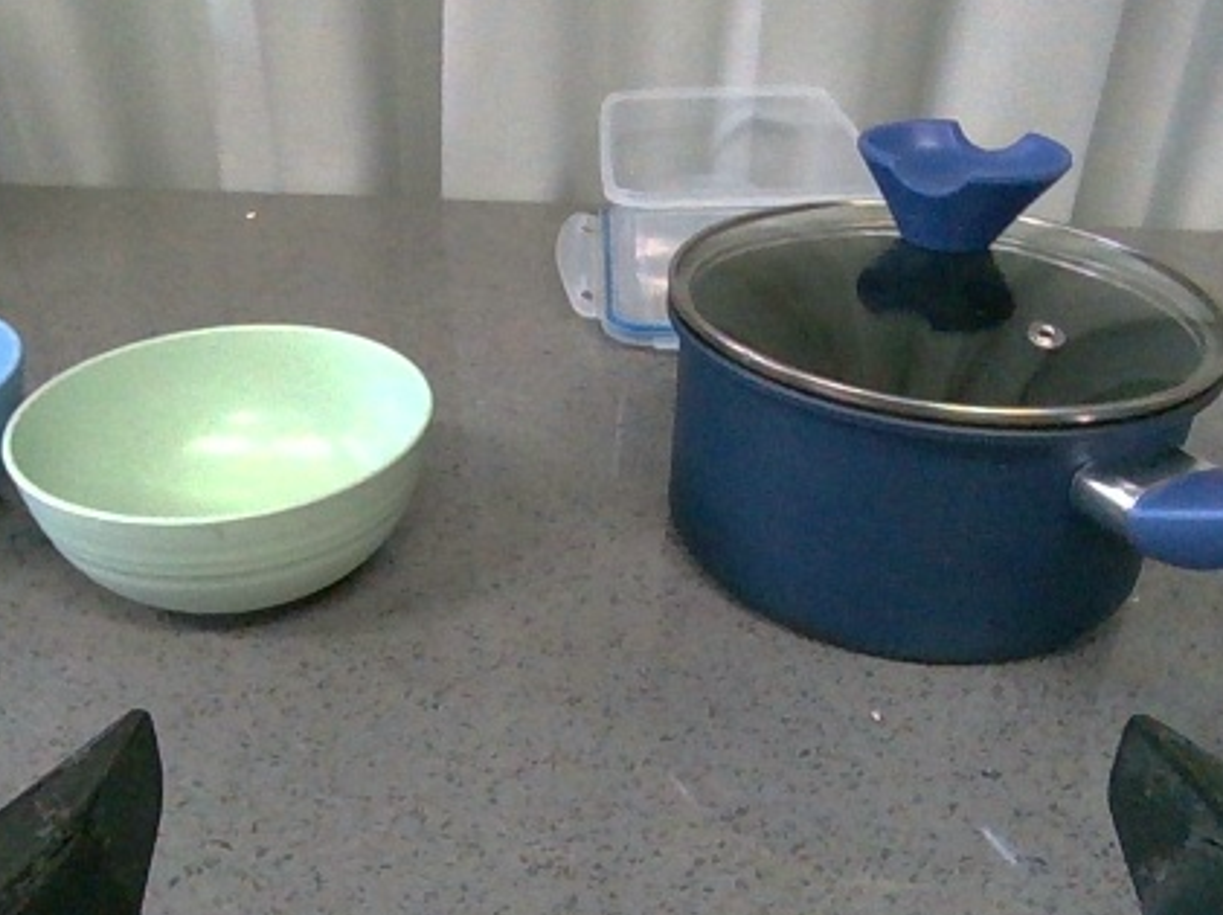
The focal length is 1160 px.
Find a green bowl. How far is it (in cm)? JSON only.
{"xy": [222, 469], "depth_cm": 41.6}
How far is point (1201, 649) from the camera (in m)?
0.35
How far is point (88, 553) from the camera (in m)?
0.33
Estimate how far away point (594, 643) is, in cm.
35.0
